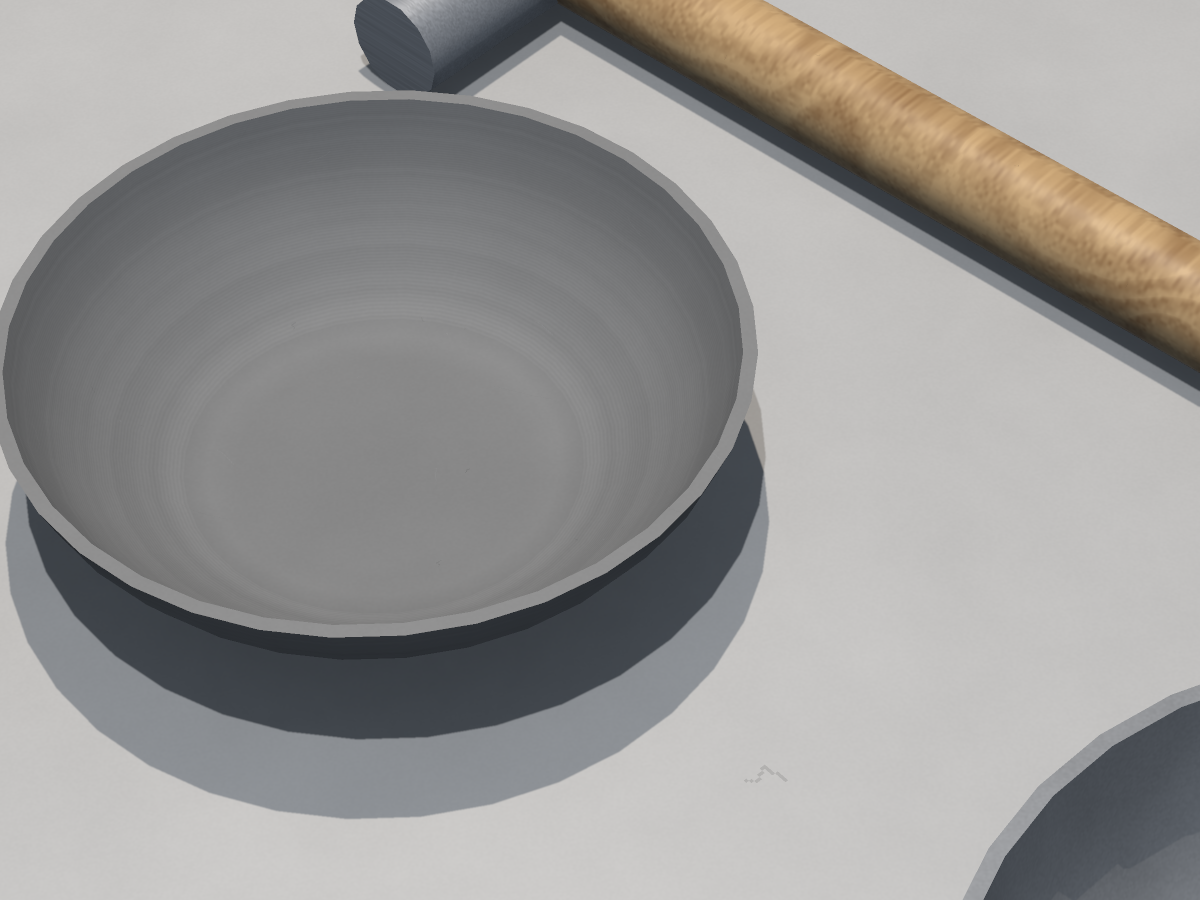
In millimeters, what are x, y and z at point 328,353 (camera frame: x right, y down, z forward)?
(-59, -21, 628)

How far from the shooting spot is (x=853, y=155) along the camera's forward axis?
0.657 meters

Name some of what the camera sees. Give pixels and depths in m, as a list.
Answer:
- bowl (374, 371): 0.624 m

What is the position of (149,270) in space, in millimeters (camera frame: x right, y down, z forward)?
(-97, -39, 620)

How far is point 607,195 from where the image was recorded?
24.50 inches

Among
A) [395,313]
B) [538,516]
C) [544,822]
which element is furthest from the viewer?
[395,313]

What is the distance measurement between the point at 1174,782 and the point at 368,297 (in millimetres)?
223

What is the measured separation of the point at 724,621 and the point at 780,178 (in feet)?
0.441

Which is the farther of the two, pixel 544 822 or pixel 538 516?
pixel 538 516

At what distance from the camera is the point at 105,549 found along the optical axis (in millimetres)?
563

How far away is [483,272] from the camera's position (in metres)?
0.635

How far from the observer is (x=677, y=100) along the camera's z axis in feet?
2.269

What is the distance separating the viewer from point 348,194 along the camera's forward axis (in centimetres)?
63.6

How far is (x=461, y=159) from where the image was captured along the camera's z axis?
0.634 metres

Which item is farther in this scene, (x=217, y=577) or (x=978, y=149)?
(x=978, y=149)

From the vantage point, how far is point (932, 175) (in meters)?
0.645

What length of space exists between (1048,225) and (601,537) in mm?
128

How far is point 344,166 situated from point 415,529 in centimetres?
9.1
